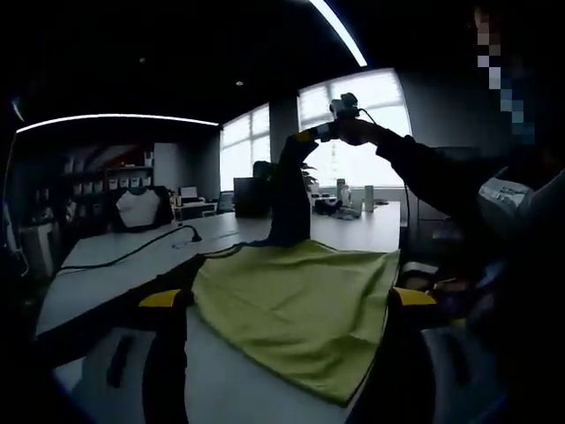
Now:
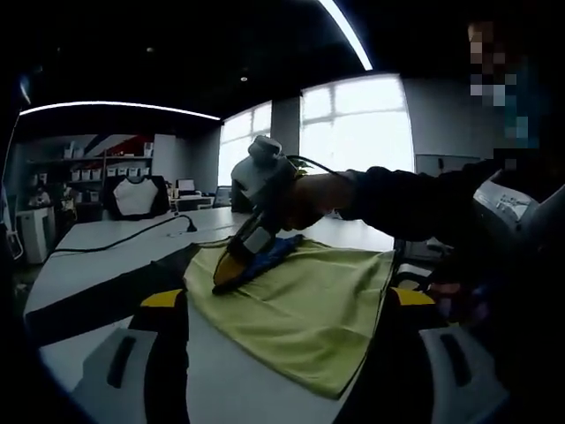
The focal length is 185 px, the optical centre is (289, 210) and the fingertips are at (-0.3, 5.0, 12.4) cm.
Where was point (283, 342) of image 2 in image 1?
[293, 352]
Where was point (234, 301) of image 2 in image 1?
[242, 312]
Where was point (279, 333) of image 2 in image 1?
[288, 343]
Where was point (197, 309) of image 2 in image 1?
[205, 322]
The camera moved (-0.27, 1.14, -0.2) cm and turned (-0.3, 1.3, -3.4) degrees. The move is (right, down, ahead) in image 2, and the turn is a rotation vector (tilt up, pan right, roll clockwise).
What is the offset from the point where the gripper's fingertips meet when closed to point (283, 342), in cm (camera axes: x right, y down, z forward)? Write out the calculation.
Same point in image 1: (293, 352)
Lens distortion: too large to triangulate
Depth by eye: about 14.5 cm
Right of the camera: about -0.5 cm
Down from the camera: about 12.7 cm
From the fingertips = (right, down, depth) - fingertips = (-0.5, 12.7, 14.5) - (-0.3, 5.0, 12.4) = (-0.2, 7.7, 2.1) cm
If I closed now, would that point be between the fingertips? no
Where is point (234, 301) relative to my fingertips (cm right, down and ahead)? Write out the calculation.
Same point in image 1: (242, 312)
Lens distortion: too large to triangulate
Depth by eye: about 21.2 cm
Right of the camera: about -7.2 cm
Down from the camera: about 11.9 cm
From the fingertips = (right, down, depth) - fingertips = (-7.2, 11.9, 21.2) - (-0.3, 5.0, 12.4) = (-6.9, 6.9, 8.8) cm
If I closed now, would that point be between the fingertips? no
